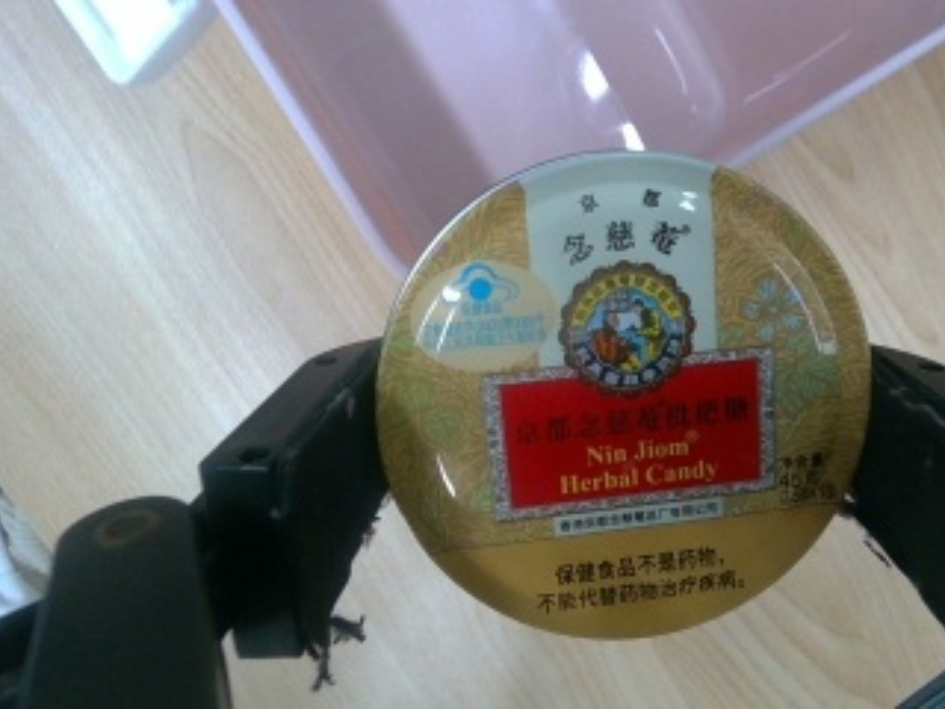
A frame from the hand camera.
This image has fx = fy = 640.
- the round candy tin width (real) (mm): 64
